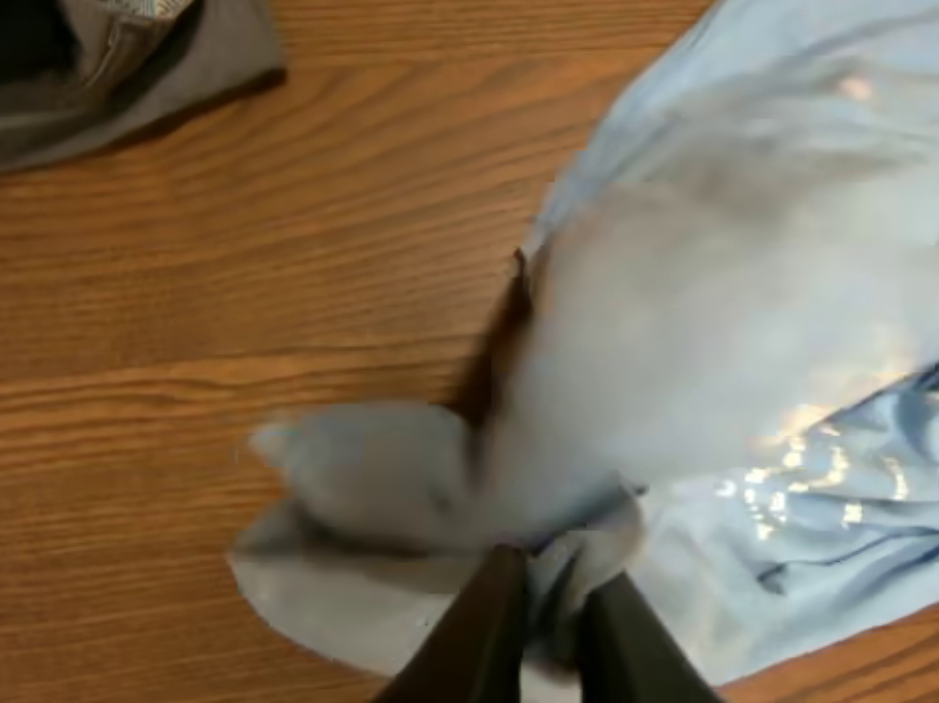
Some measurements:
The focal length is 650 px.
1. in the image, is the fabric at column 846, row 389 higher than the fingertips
yes
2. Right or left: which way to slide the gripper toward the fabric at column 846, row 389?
right
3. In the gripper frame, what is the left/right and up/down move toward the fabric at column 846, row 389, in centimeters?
12.3 right, then 6.2 down
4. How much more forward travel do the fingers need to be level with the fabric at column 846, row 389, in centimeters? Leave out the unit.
16.6
